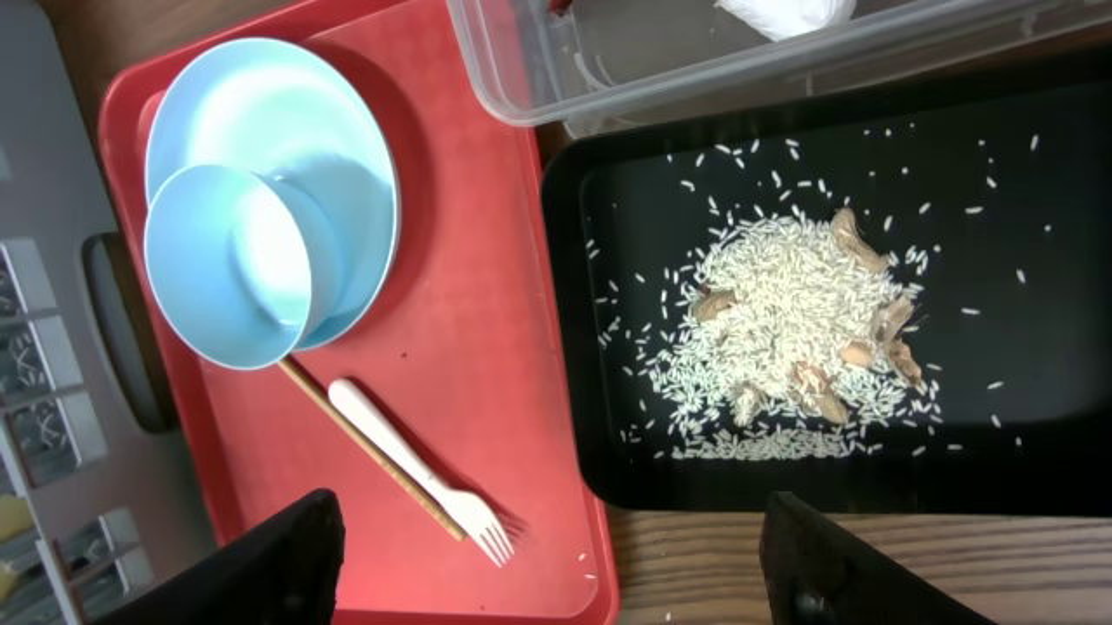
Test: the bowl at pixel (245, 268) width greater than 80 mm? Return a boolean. True
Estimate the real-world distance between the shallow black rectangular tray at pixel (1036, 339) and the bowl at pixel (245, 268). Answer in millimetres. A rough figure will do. 440 mm.
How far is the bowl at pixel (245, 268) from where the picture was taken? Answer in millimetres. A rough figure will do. 370 mm.
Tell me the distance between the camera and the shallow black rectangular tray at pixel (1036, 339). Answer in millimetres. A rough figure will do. 254 mm.
